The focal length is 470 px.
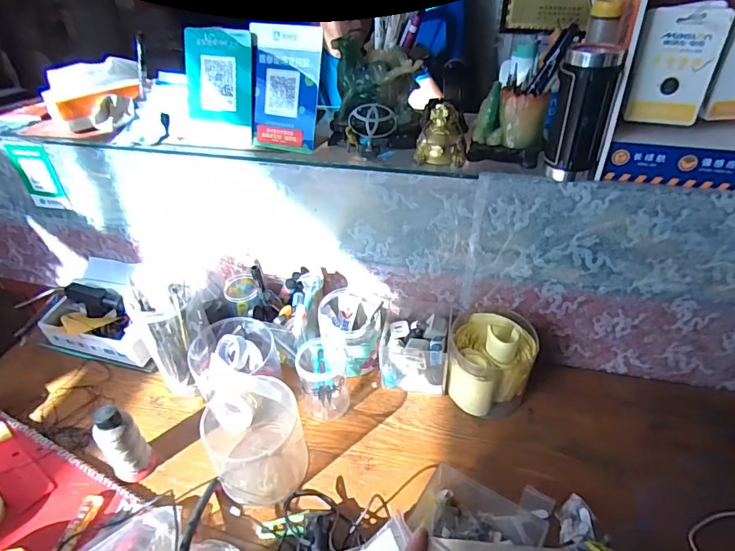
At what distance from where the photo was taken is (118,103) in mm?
797

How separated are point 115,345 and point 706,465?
908 millimetres

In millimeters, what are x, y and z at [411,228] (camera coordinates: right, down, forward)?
(66, -70, 704)

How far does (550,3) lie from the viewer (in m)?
1.966

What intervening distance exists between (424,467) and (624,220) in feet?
1.412

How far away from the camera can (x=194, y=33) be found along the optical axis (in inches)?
27.87

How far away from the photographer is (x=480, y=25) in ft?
6.646

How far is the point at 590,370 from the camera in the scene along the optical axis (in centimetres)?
77.6

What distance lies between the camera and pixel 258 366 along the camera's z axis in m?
0.746

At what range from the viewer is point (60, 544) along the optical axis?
0.562 metres

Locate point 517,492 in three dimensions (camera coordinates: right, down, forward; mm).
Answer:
(201, 290, 629)

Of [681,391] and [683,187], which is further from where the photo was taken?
[681,391]

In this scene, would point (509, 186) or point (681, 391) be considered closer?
point (509, 186)

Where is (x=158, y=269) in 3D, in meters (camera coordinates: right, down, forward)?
(-0.390, -0.011, 0.877)

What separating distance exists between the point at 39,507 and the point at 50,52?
61.32 inches

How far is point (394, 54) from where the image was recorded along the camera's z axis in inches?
25.28

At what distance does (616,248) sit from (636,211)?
5.8cm

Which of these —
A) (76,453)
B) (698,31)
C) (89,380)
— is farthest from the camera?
(89,380)

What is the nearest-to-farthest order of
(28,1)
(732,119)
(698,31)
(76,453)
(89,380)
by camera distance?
(698,31)
(732,119)
(76,453)
(89,380)
(28,1)

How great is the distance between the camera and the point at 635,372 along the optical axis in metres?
0.755

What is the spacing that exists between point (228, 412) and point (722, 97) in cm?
78.5

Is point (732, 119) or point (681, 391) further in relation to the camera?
point (681, 391)

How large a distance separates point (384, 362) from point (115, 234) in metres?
0.554
